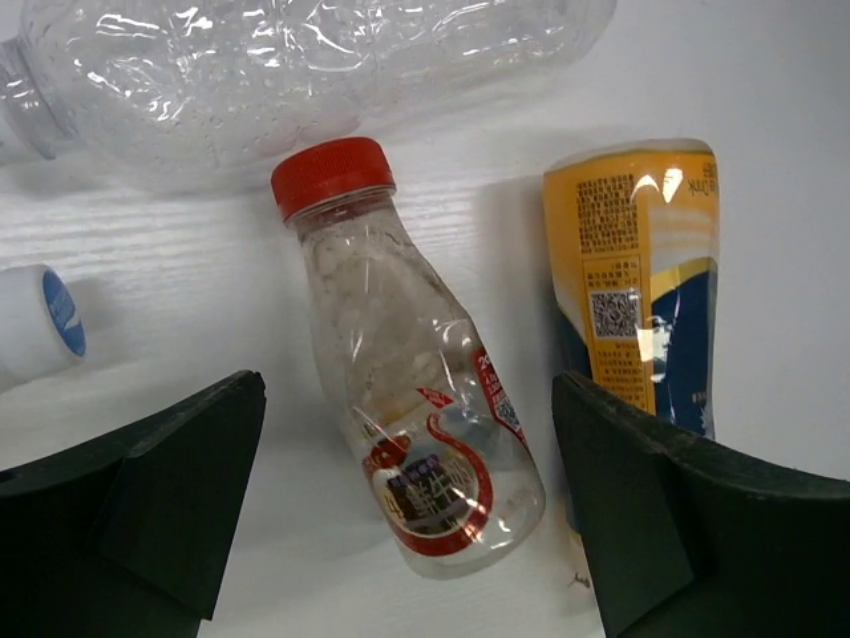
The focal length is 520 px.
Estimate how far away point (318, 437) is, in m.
0.200
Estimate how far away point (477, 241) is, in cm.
22.1
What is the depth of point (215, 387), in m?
0.131
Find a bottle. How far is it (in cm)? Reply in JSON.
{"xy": [458, 481], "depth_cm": 16.2}
